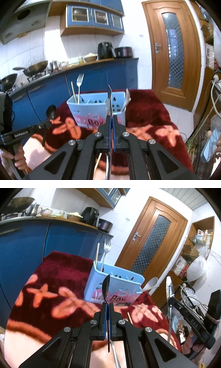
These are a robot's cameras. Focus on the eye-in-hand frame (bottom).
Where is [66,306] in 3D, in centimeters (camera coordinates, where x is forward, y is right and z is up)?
(19.4, -10.9, -6.0)

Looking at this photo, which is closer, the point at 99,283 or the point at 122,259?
the point at 99,283

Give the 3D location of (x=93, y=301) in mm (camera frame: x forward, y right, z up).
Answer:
(253, -44, -56)

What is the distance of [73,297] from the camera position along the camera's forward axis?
0.229 metres

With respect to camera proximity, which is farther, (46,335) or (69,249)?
(69,249)

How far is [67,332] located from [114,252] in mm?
1588

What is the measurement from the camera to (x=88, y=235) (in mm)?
813

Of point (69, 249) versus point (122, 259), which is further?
point (122, 259)

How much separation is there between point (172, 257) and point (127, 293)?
1498 millimetres

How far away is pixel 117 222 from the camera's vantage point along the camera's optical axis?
1.267 metres

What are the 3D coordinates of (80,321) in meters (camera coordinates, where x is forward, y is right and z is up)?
(0.179, -0.066, -0.091)

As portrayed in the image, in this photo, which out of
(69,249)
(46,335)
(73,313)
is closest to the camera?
(46,335)

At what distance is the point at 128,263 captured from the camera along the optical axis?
1.516 metres

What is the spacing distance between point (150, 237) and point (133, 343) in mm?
1589

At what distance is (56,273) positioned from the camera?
275 mm

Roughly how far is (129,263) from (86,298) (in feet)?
4.574

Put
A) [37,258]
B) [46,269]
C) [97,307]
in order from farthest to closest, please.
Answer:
[37,258] → [46,269] → [97,307]

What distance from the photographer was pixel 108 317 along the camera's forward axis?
0.329 feet

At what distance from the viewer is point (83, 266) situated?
40.1 centimetres

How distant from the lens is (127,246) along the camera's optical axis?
4.580 feet

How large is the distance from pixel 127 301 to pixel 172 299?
6.31 inches

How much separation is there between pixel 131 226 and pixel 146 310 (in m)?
1.446

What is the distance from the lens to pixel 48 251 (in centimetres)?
47.4
